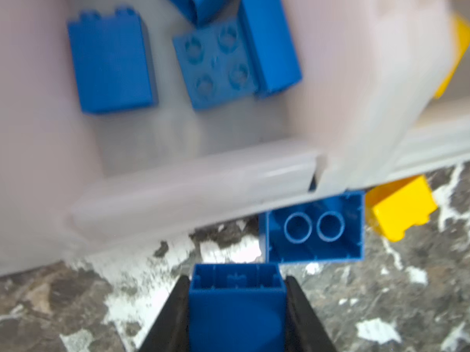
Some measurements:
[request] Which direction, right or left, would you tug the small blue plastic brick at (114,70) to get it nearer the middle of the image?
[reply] right
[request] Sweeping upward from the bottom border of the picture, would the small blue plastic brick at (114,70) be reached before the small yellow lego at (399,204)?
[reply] no
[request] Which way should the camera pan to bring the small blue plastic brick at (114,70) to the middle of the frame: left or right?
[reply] left
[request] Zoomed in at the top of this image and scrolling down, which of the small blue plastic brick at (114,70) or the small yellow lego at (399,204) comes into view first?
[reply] the small blue plastic brick
